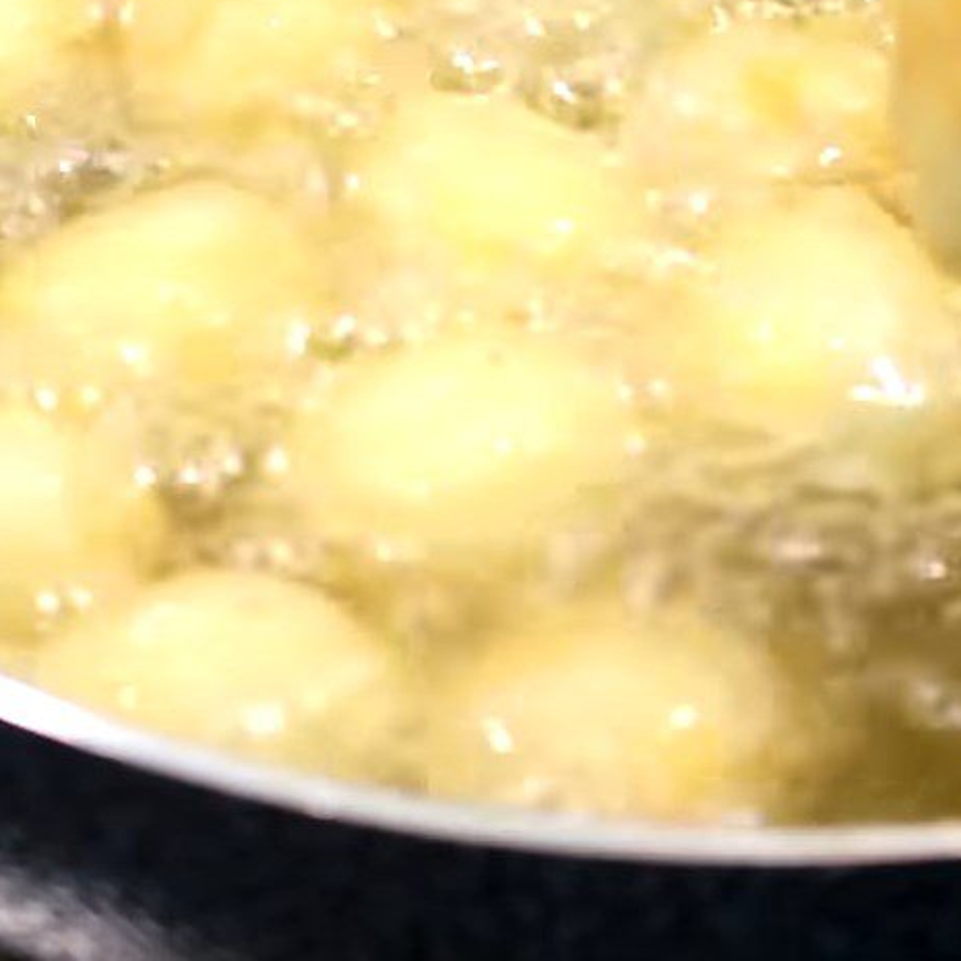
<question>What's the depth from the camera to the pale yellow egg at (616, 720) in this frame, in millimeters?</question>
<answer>Around 343 millimeters.</answer>
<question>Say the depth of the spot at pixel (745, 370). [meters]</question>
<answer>That's 0.382 meters.</answer>
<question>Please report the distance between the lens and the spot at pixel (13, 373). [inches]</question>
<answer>Roughly 15.0 inches.</answer>
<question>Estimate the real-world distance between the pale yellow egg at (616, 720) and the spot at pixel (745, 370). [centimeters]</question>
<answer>I get 5.1 centimeters.</answer>
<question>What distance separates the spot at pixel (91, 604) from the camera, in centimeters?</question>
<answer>The spot at pixel (91, 604) sits about 35.8 centimeters away.</answer>
